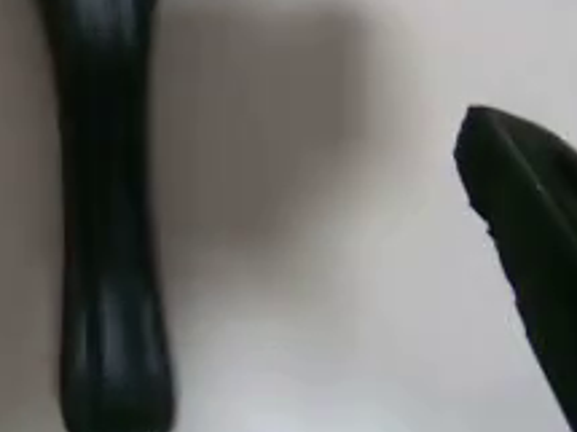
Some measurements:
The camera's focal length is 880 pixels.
Input: Give me the range from the camera to the black spoon located at x=111, y=71. Use millimeters.
Output: 161
Input: What distance is point x=291, y=165 from the camera at? Use millimeters.
Output: 178
Input: What's the z-distance of point x=92, y=79 from the camera? Use millimeters.
Output: 160
Input: If you stretched a string from the black spoon located at x=111, y=71 straight to point x=572, y=116, how long would it be? Use millimeters.
Output: 94
Input: Check whether the distance from the camera to point x=572, y=116 exceeds 140 mm. Answer yes or no.
Output: yes
Input: Depth reading at point x=481, y=291? Use millimeters.
Output: 190
Input: Quick sanity check: point x=470, y=12 more than 310 mm out from the camera? Answer yes or no.
Output: no
Input: Measure point x=481, y=291 to point x=291, y=165, straight line. Use millimeters.
Output: 46
